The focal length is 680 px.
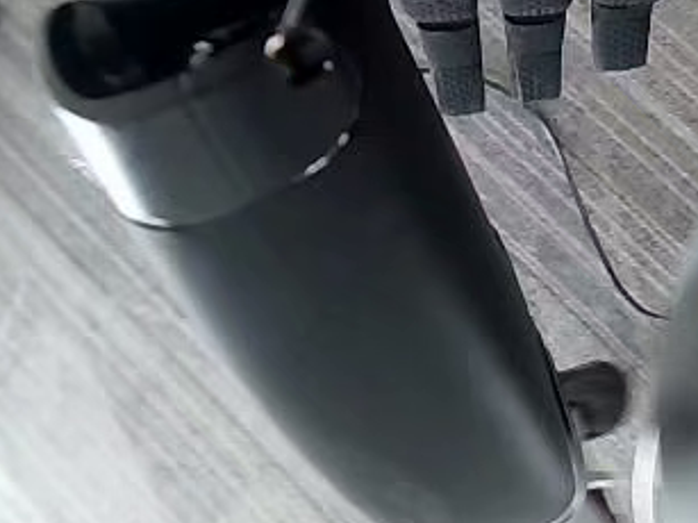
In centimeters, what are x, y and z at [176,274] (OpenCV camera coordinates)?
(-1.9, 0.1, 8.4)

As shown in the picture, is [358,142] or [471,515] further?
[471,515]

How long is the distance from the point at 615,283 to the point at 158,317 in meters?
0.602

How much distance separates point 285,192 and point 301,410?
3.4 cm

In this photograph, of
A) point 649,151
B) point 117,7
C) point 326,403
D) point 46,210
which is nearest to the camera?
point 117,7

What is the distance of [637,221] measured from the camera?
2.036ft

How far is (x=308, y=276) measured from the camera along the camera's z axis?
8.0 centimetres

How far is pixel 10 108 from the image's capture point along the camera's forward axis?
3.272 feet

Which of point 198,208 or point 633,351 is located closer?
point 198,208

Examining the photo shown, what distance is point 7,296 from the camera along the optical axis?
115.8 centimetres

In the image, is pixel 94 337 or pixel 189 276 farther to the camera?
pixel 94 337

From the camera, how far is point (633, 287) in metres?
0.648

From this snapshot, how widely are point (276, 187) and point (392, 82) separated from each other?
17mm

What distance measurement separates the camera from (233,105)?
68 millimetres

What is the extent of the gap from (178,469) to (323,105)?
1048 millimetres

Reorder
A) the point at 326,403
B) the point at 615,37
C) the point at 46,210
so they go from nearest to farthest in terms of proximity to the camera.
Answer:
the point at 326,403 < the point at 615,37 < the point at 46,210

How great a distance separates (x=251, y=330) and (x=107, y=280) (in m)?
0.968

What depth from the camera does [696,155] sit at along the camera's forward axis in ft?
1.888

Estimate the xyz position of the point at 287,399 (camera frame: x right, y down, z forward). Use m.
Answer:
(-0.007, 0.017, 0.094)

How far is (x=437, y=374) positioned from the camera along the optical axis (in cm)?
9.1

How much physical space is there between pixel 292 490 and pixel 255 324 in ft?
2.928

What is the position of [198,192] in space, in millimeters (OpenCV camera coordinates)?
(-15, -7, 74)

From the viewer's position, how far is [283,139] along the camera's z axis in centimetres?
7.0
